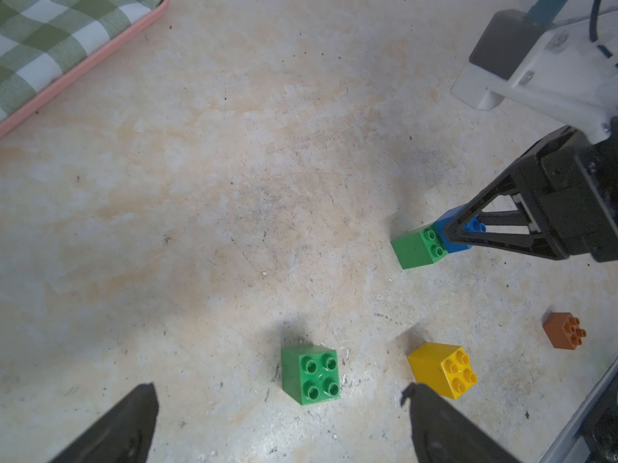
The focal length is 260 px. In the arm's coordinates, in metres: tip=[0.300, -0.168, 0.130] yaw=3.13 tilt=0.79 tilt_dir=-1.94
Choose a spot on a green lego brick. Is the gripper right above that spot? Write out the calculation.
Green lego brick: at (307, 362)
Going straight down, the gripper lands at: (224, 353)
Gap right in the picture ≈ 0.052 m
Gap up in the picture ≈ -0.003 m
Picture right, in the arm's axes = (cos(yaw), sin(yaw)) = (cos(3.13), sin(3.13)) = (-1.000, 0.012)
Picture up, in the arm's axes = (-sin(yaw), cos(yaw)) = (-0.012, -1.000)
Move = gap right × picture right + gap up × picture up = 0.052 × (-1.000, 0.012) + (-0.003) × (-0.012, -1.000) = (-0.052, 0.004) m
Goal = tip + move = (0.300, -0.168) + (-0.052, 0.004) = (0.248, -0.164) m
Distance to move = √((-0.052)² + 0.004²) = 0.052 m
Lined up (within 0.02 m)? 0.052 ≥ 0.02, so no
